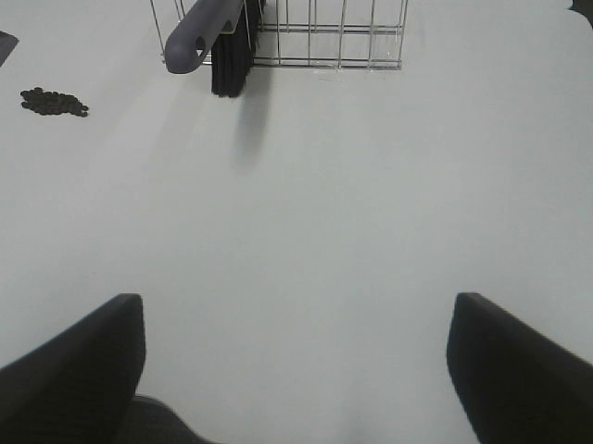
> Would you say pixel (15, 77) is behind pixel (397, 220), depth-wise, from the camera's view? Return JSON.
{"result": true}
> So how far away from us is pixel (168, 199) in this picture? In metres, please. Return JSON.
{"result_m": 0.455}
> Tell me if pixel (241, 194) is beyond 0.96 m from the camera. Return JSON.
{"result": false}
